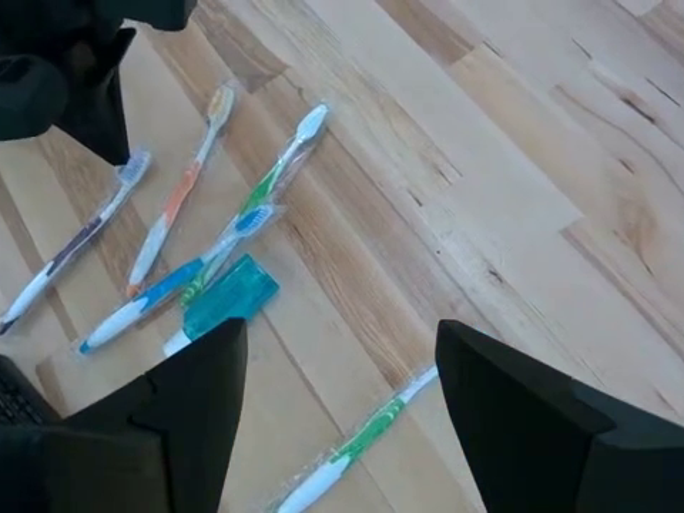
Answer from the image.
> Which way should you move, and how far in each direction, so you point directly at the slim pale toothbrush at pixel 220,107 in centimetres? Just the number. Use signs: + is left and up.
(+7.7, +3.8)
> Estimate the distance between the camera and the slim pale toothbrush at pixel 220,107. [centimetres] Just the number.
38.7
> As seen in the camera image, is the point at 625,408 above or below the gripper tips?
below
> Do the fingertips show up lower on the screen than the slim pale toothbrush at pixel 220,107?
yes
